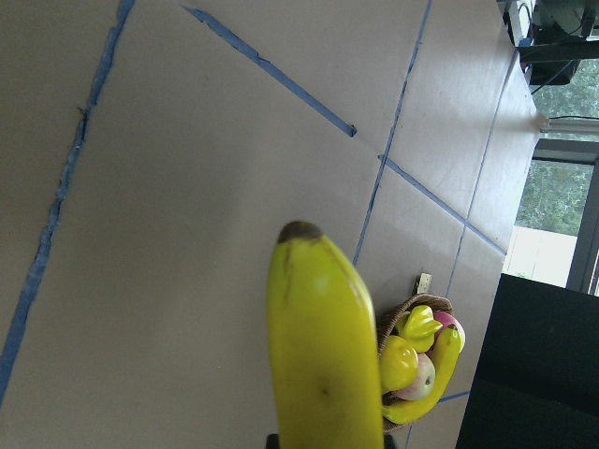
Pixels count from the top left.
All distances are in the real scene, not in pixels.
**Between the point at column 197, row 147 and the point at column 160, row 412, what's the distance? Reply in plain English.**
The distance from the point at column 197, row 147 to the point at column 160, row 412 is 23.8 cm.

**Please tell me the depth of the point at column 591, row 47 as seen from the camera. Reply in plain English.**
The depth of the point at column 591, row 47 is 100.9 cm.

**How far off is the point at column 480, row 193 from whoever took this picture? Reply in plain English.**
Looking through the camera, the point at column 480, row 193 is about 96.4 cm away.

**depth of the point at column 197, row 147
Reply in plain English.**
The estimated depth of the point at column 197, row 147 from the camera is 36.6 cm.

**I'd like the distance from the camera to the point at column 415, row 71. Reply in plain English.**
Measured from the camera, the point at column 415, row 71 is 62.9 cm away.

**What's the depth of the point at column 163, row 220 in this frame? Reply in plain English.**
The camera is separated from the point at column 163, row 220 by 35.3 cm.

**Depth reading at the point at column 354, row 427? Reply in plain English.**
The distance from the camera to the point at column 354, row 427 comes out to 11.6 cm.

**How far does the point at column 160, row 412 lie from the point of view of this shot? Reply in plain English.**
From the look of it, the point at column 160, row 412 is 38.9 cm from the camera.

